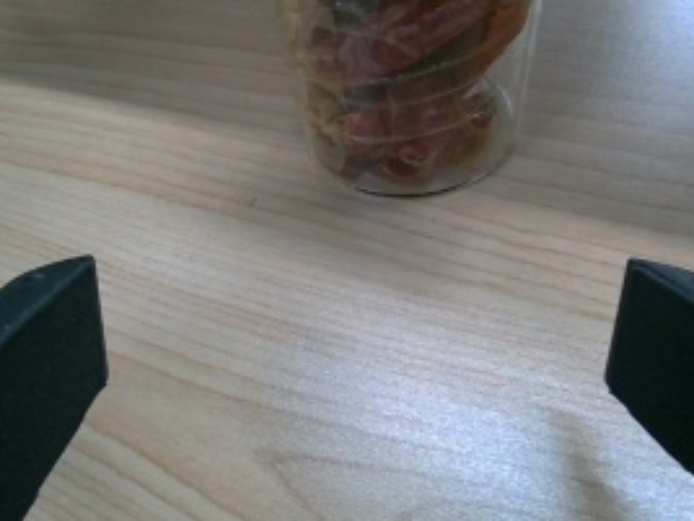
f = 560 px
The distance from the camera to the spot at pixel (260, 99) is 179 mm.
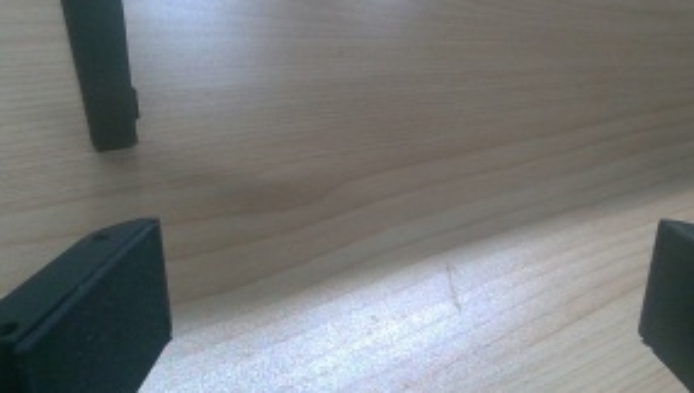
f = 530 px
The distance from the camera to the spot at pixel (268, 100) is 187 mm.
